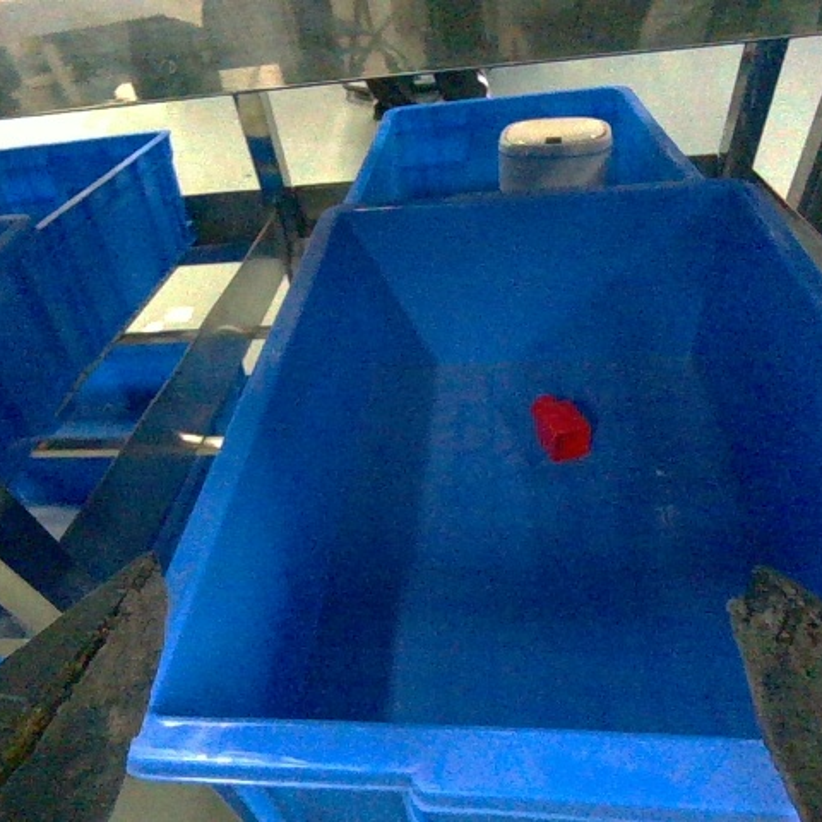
| measured depth of the red block (inches) | 22 |
| grip width for the red block (inches) | 2 |
